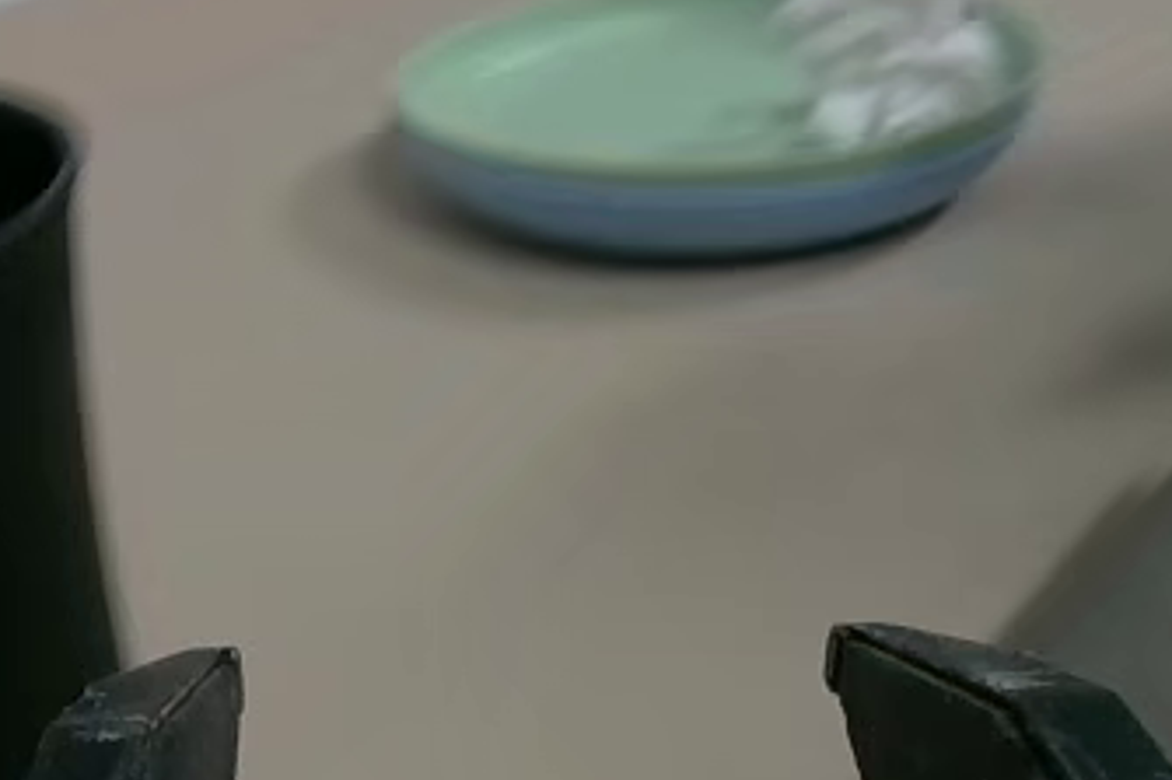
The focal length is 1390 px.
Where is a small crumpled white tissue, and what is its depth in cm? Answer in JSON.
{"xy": [886, 36], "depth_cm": 43.1}
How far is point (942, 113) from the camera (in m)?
0.391
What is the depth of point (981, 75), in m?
0.403
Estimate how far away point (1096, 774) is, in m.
0.073
